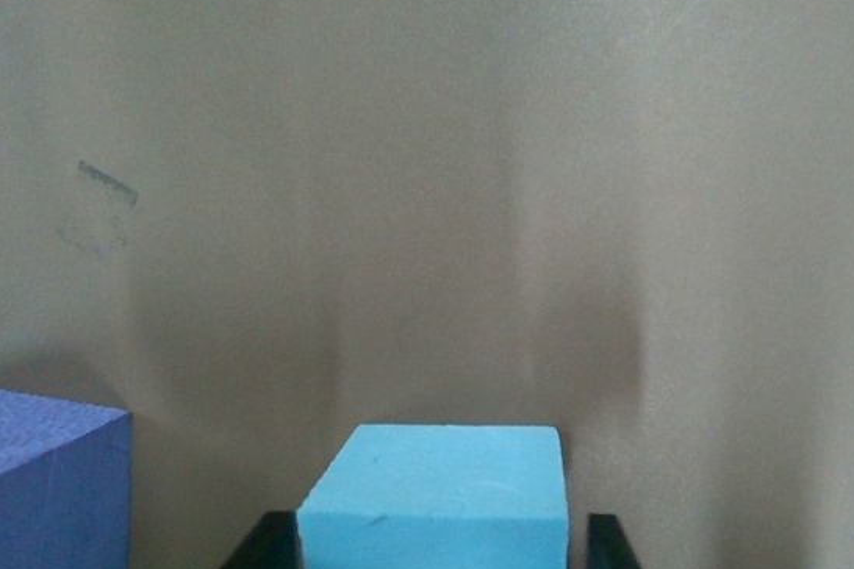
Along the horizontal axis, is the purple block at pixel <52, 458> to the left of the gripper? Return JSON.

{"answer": true}

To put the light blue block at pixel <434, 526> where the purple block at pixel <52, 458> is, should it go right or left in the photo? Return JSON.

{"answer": "left"}

